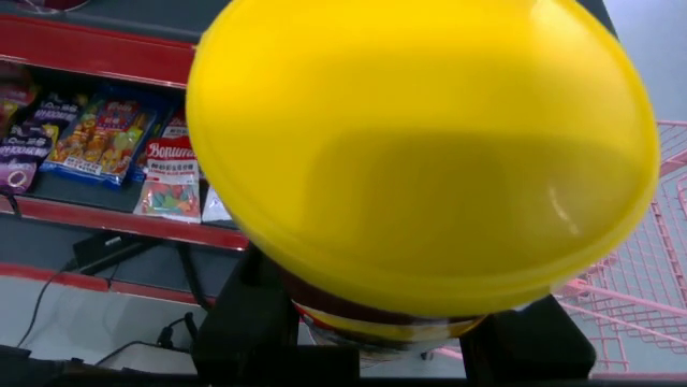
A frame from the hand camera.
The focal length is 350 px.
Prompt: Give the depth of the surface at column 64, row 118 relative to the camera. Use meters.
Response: About 0.730 m.

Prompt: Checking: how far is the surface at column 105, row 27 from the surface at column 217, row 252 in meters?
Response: About 0.826 m.

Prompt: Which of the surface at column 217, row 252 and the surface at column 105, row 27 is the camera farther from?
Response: The surface at column 217, row 252.

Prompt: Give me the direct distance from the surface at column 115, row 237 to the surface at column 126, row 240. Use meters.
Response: About 0.031 m.

